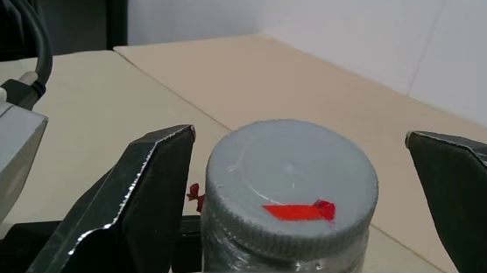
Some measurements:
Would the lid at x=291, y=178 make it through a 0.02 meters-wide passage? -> No
